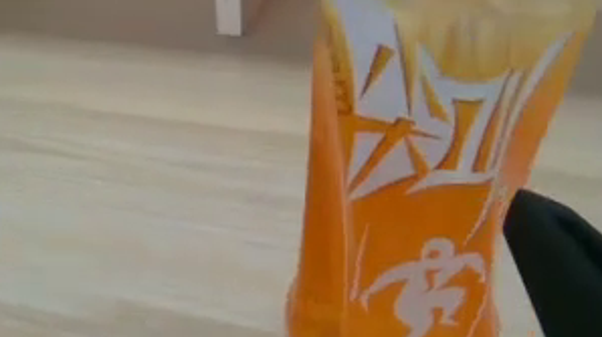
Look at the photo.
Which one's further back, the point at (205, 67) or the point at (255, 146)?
the point at (205, 67)

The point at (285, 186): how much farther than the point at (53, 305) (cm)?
around 6.3 centimeters

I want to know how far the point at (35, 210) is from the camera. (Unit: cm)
around 28.5 centimeters

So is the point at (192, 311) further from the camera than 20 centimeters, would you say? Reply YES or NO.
YES

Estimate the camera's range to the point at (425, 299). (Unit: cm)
around 17.9 centimeters

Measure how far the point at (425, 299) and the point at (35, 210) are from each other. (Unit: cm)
around 18.4 centimeters

